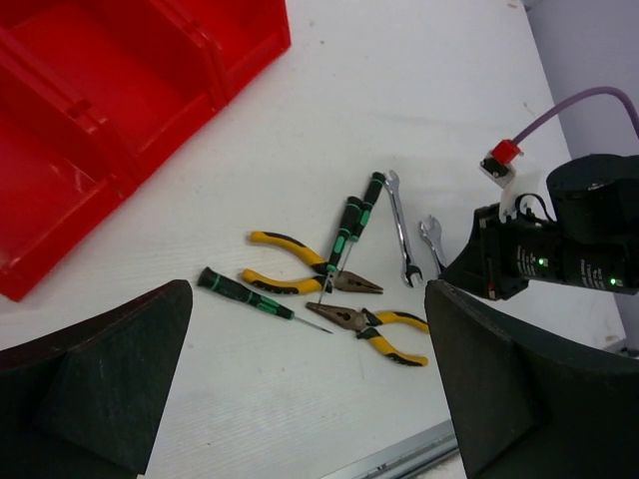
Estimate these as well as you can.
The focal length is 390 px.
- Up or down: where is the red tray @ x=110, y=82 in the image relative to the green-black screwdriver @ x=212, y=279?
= up
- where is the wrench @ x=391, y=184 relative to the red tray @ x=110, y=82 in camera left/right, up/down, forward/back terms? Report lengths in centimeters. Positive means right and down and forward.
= 28.3, 7.2, 14.4
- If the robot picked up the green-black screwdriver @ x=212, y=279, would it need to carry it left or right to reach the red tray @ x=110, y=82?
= left
